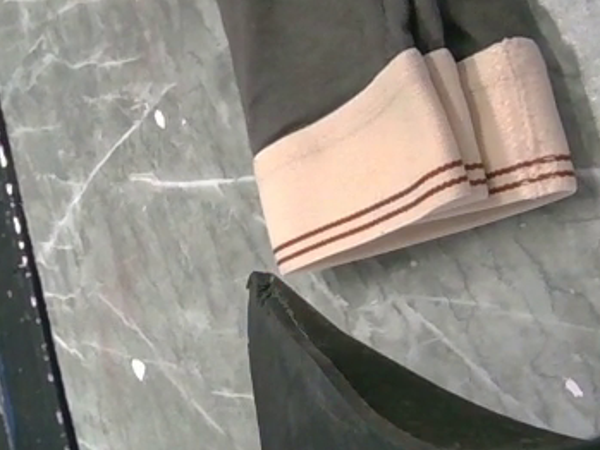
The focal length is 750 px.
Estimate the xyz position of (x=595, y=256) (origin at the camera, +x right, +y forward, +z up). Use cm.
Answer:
(6.3, 17.9, -0.7)

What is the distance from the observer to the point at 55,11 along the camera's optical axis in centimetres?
33.8

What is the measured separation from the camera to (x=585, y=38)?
0.18 meters

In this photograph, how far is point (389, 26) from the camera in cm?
18.2

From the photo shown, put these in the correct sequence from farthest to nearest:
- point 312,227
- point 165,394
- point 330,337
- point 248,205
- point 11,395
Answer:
1. point 11,395
2. point 165,394
3. point 248,205
4. point 312,227
5. point 330,337

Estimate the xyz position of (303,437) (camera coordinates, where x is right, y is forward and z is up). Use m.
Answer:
(0.000, 0.099, -0.027)

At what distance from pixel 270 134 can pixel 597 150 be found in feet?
0.26

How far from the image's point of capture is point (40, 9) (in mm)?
350

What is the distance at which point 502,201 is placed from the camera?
17.8 centimetres

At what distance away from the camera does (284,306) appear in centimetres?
12.3

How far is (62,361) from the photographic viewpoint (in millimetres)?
361

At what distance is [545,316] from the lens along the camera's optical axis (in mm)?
189

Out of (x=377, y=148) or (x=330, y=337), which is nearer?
(x=330, y=337)

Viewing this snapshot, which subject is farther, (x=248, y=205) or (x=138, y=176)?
(x=138, y=176)

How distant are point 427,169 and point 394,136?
12 mm

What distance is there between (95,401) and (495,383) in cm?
20.6

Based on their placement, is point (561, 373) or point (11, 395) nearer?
point (561, 373)

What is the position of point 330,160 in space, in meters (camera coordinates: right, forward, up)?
(0.007, 0.196, 0.017)

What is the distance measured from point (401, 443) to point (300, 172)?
0.14 meters

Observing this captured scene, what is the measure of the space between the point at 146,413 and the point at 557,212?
193mm

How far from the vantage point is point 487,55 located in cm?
17.8

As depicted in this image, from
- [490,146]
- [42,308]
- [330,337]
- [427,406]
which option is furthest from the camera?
[42,308]

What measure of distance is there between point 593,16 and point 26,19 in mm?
281
